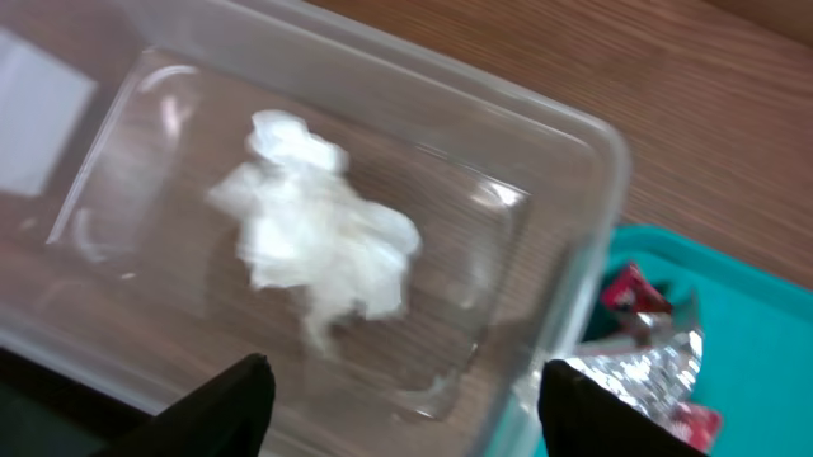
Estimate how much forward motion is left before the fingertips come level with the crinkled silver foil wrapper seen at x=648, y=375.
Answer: About 0.09 metres.
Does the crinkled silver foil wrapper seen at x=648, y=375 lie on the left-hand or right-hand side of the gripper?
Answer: Right.
